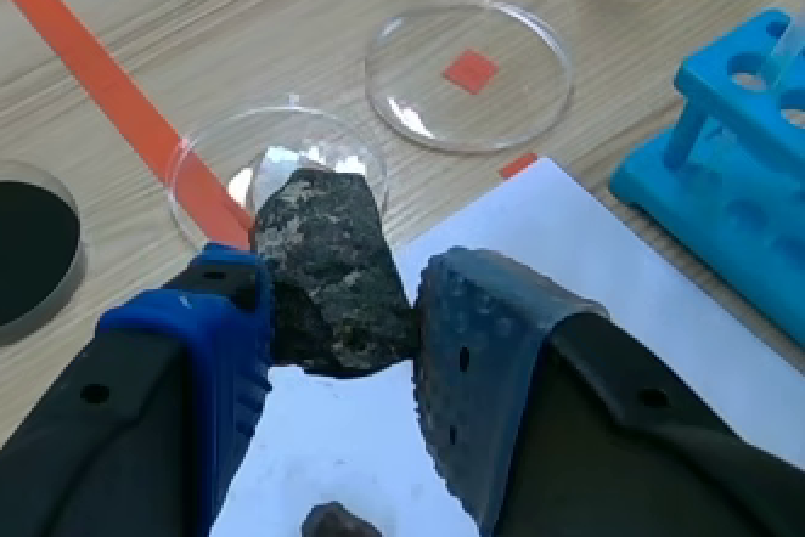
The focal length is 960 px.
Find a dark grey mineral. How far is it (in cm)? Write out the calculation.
Pixel: (344, 312)
Opposite edges: (312, 170), (351, 376)
Size in pixels = sqrt((351 - 312)**2 + (376 - 170)**2) = 210 px
Actual size ~ 3.1 cm
Depth = focal length * actual size / size in pixels = 960 * 3.1 / 210 = 14.2 cm
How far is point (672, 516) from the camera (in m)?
0.089
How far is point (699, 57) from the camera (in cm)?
32.7
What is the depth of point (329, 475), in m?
0.334
